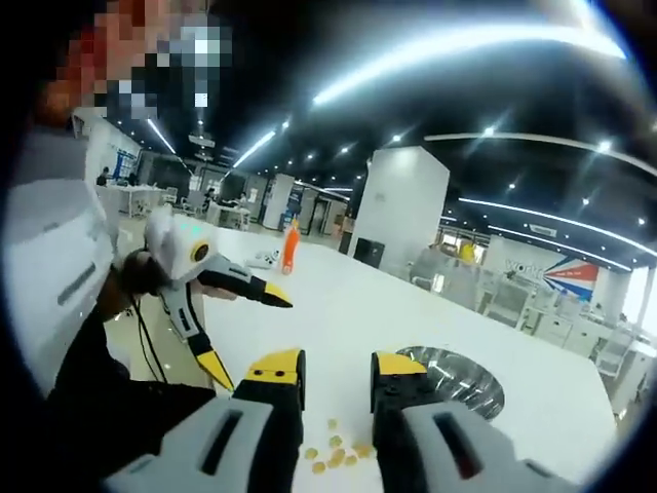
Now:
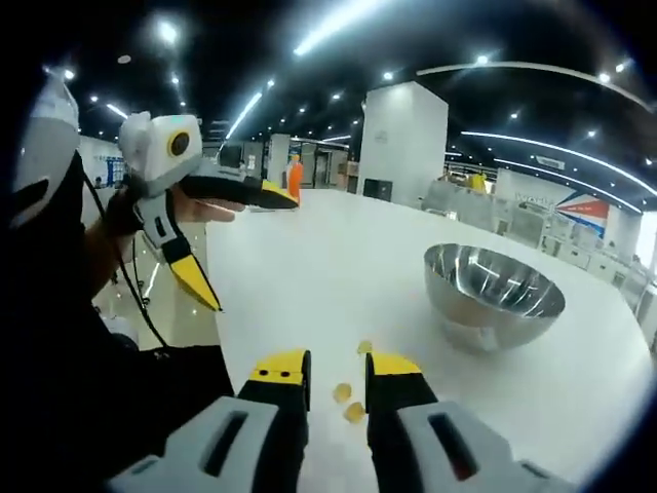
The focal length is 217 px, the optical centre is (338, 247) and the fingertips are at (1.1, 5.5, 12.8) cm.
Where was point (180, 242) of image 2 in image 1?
[202, 337]
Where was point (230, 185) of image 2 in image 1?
[238, 283]
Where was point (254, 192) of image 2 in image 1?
[257, 292]
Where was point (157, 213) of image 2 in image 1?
[180, 304]
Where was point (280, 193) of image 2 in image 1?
[279, 296]
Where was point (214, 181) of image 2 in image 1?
[225, 277]
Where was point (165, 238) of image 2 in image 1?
[190, 332]
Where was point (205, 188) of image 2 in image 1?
[217, 281]
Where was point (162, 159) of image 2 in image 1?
[186, 264]
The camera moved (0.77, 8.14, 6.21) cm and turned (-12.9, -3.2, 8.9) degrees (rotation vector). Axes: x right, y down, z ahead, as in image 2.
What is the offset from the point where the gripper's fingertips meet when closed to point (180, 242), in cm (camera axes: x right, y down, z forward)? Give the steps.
Same point in image 1: (202, 337)
Lens distortion: too large to triangulate
Depth by eye ~ 13.7 cm
Right of the camera ~ -12.5 cm
Down from the camera ~ -0.4 cm
From the fingertips = (right, down, depth) - fingertips = (-12.5, -0.4, 13.7) - (1.1, 5.5, 12.8) = (-13.6, -5.9, 0.9) cm
Would closing now pinch that exact spot? no
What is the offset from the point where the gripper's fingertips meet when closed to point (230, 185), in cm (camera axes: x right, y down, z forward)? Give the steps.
Same point in image 1: (238, 283)
Lens distortion: too large to triangulate
Depth by eye ~ 21.5 cm
Right of the camera ~ -12.2 cm
Down from the camera ~ -7.0 cm
From the fingertips = (right, down, depth) - fingertips = (-12.2, -7.0, 21.5) - (1.1, 5.5, 12.8) = (-13.3, -12.5, 8.7) cm
Would closing now pinch that exact spot? no
